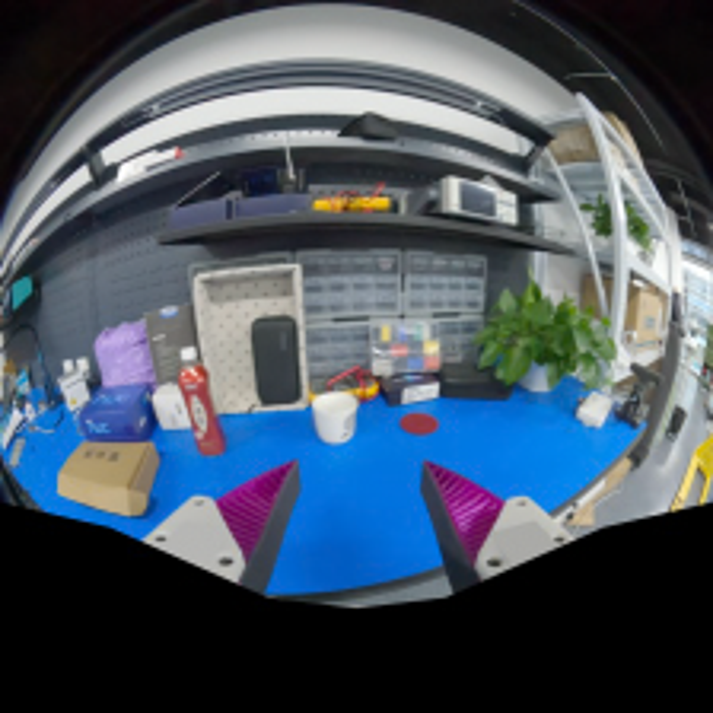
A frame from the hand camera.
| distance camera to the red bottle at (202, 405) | 467 mm |
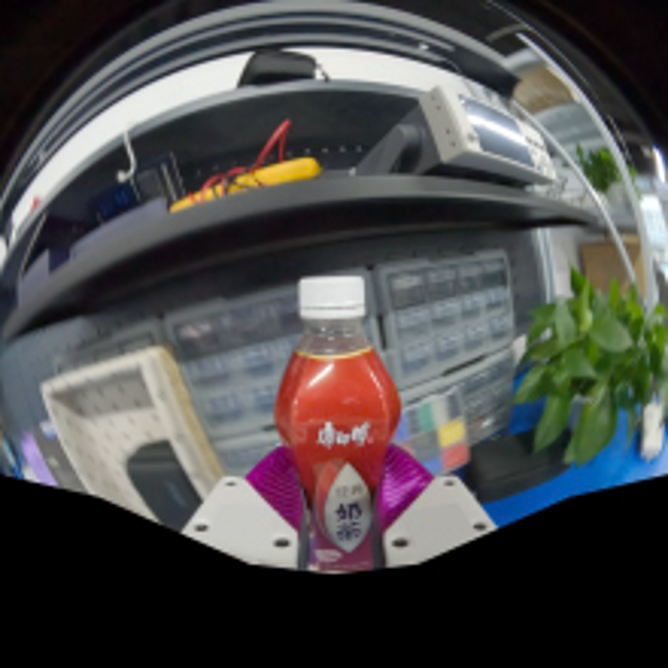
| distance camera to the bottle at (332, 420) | 96 mm |
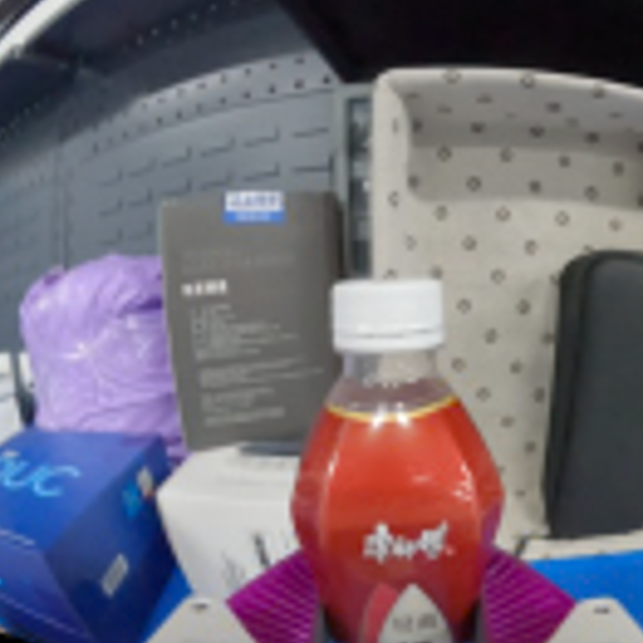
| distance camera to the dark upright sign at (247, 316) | 327 mm |
